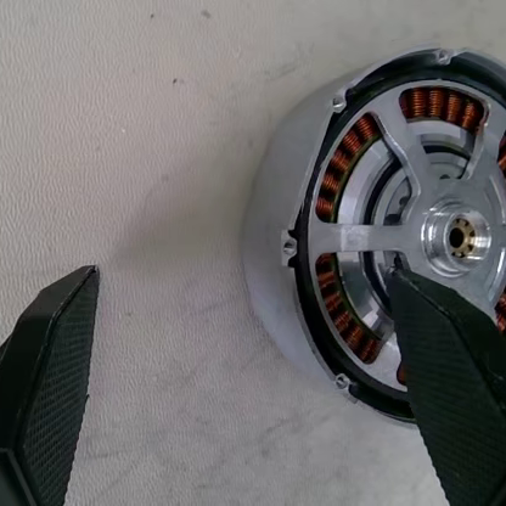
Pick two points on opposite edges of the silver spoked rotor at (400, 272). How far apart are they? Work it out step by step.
Physical span: about 8.4 cm
Edges: (361, 400), (470, 51)
Span in the image = sqrt((470 - 361)^2 + (400 - 51)^2) = 366 px
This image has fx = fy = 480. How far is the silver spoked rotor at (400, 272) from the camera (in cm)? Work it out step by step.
Distance = focal length * physical span / span in the image = 480 * 8.4 / 366 = 11.0 cm
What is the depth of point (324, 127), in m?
0.10
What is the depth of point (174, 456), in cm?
11.1
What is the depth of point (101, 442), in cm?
10.6
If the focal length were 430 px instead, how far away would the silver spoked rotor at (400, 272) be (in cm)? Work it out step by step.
Distance = focal length * physical span / span in the image = 430 * 8.4 / 366 = 9.9 cm
